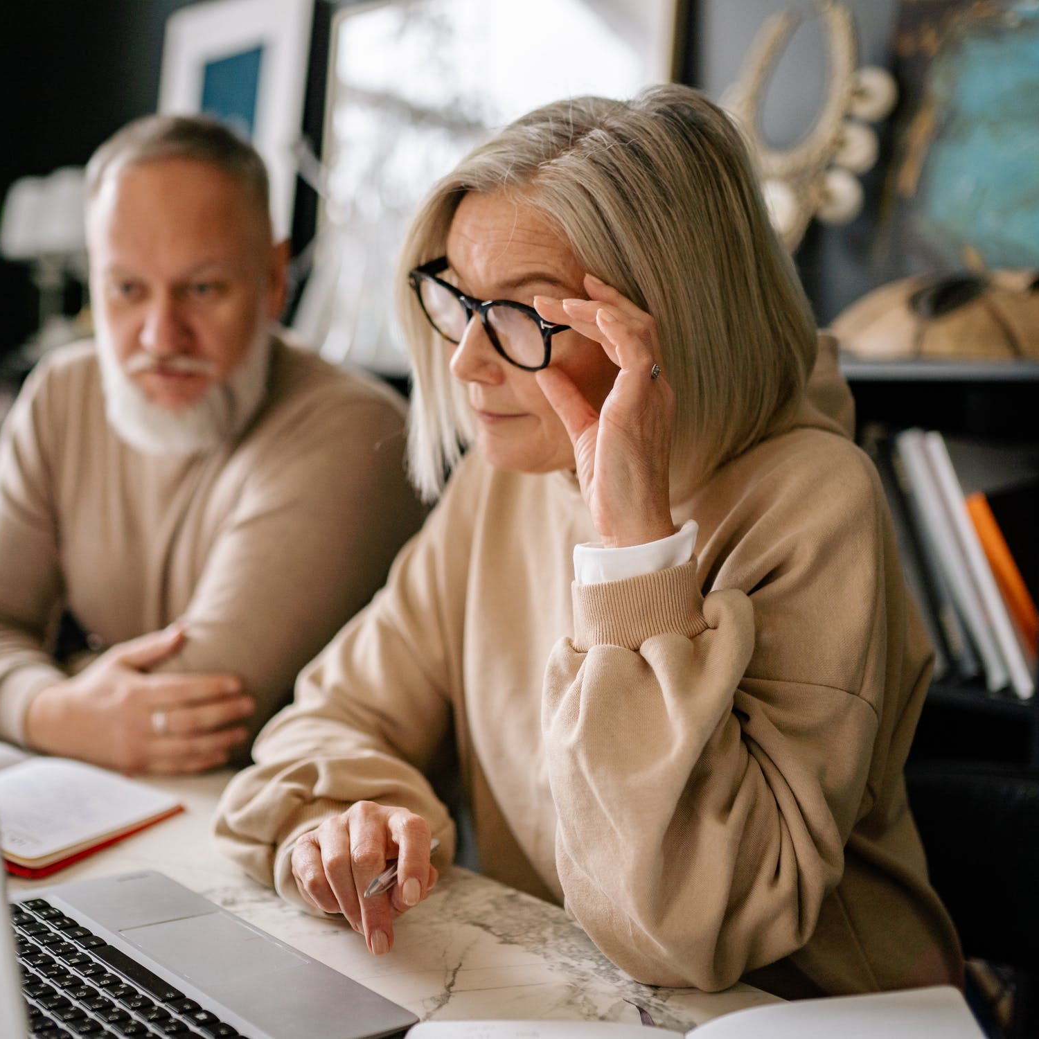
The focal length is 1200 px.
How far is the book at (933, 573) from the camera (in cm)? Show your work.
Endpoints: (890, 455), (972, 680)
True size ~ 34.4 cm
Apparent size = sqrt((972 - 890)**2 + (680 - 455)**2) = 239 px
Distance from the camera = focal length * true size / apparent size = 1200 * 34.4 / 239 = 172.7 cm
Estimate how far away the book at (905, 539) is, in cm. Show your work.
Endpoints: (868, 423), (947, 677)
True size ~ 38.3 cm
Apparent size = sqrt((947 - 868)**2 + (677 - 423)**2) = 266 px
Distance from the camera = focal length * true size / apparent size = 1200 * 38.3 / 266 = 172.8 cm
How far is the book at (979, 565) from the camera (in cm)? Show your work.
Endpoints: (932, 431), (1032, 695)
True size ~ 39.4 cm
Apparent size = sqrt((1032 - 932)**2 + (695 - 431)**2) = 282 px
Distance from the camera = focal length * true size / apparent size = 1200 * 39.4 / 282 = 167.7 cm
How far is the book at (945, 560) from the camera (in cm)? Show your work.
Endpoints: (901, 431), (994, 691)
True size ~ 39.1 cm
Apparent size = sqrt((994 - 901)**2 + (691 - 431)**2) = 276 px
Distance from the camera = focal length * true size / apparent size = 1200 * 39.1 / 276 = 170.0 cm
